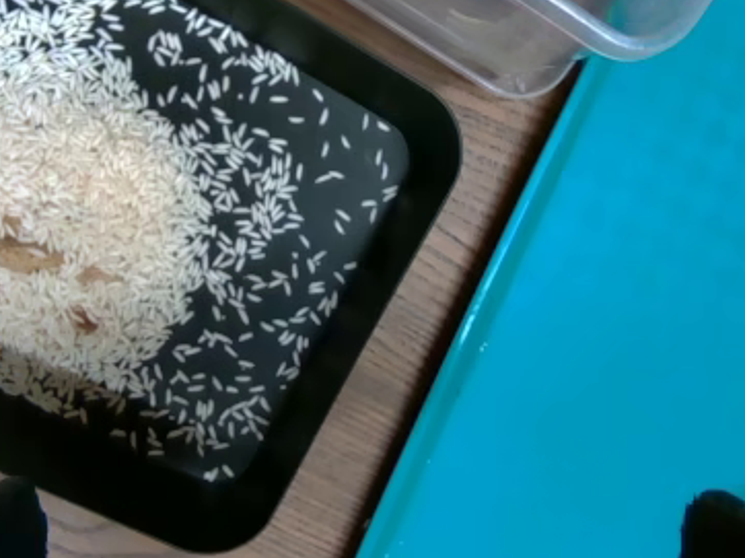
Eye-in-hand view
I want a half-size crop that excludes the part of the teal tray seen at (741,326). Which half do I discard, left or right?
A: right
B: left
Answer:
A
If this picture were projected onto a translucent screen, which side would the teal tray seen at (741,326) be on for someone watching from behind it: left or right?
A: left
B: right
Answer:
A
